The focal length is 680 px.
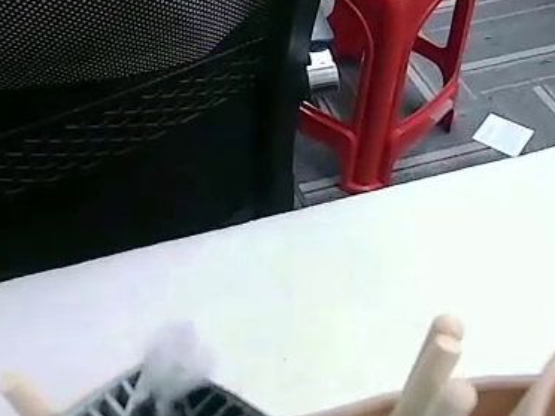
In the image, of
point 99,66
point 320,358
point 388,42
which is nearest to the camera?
point 320,358

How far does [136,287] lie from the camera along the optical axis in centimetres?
36.9

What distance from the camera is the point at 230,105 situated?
573mm

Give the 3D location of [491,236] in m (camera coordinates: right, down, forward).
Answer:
(0.122, 0.017, 0.414)

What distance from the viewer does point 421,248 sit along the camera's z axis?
40.5 centimetres

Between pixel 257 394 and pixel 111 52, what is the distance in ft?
0.895

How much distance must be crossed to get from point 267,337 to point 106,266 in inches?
3.92

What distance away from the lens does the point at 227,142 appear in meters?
0.602

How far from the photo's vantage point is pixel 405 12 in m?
1.051

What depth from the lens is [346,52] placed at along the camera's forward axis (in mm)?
1297

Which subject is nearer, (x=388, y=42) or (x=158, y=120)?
(x=158, y=120)

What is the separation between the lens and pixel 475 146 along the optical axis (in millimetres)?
1343

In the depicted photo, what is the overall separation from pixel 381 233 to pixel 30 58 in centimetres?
26.7

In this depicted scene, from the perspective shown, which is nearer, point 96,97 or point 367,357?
point 367,357

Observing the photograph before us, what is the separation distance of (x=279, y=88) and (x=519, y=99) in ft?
3.202

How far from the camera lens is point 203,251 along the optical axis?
0.391m

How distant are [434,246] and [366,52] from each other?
2.468 feet

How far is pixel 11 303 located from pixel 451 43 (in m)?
1.101

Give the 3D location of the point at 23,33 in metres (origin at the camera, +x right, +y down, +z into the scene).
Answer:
(-0.171, -0.118, 0.446)

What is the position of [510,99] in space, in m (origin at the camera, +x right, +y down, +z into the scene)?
(0.452, -0.212, 1.424)

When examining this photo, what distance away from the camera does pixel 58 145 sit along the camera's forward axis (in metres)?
0.511

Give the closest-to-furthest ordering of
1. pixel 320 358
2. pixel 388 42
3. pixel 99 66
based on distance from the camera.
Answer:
pixel 320 358, pixel 99 66, pixel 388 42

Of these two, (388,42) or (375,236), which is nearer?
(375,236)
